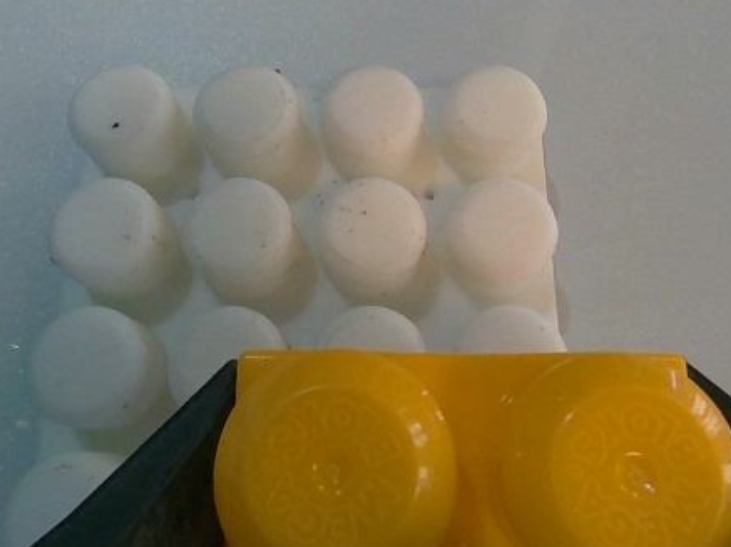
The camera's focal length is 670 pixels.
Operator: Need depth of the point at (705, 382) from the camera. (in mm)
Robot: about 87 mm
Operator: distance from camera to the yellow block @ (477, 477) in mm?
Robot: about 80 mm
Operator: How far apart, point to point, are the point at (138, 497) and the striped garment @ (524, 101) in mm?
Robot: no striped garment in view
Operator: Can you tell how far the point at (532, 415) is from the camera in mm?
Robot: about 73 mm
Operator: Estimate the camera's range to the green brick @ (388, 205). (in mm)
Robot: not visible
